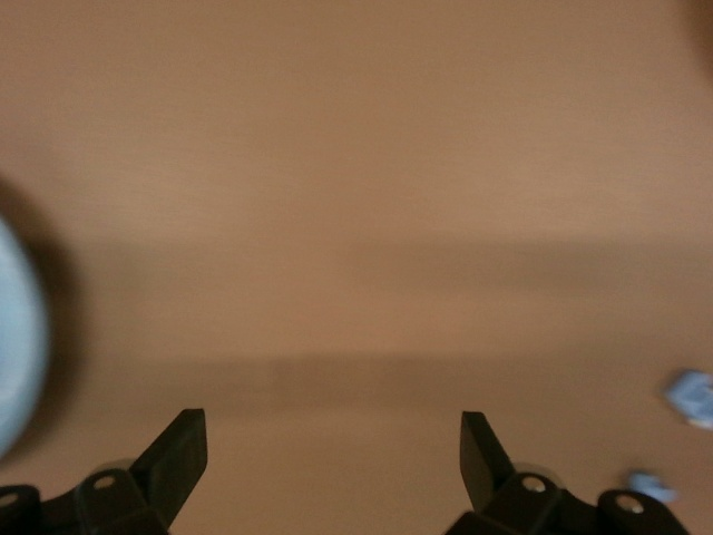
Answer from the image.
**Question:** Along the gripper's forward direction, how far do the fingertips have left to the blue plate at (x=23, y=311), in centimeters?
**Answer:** Approximately 6.5 cm.

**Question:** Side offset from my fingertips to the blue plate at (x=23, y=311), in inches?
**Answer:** Left by 6.6 in.

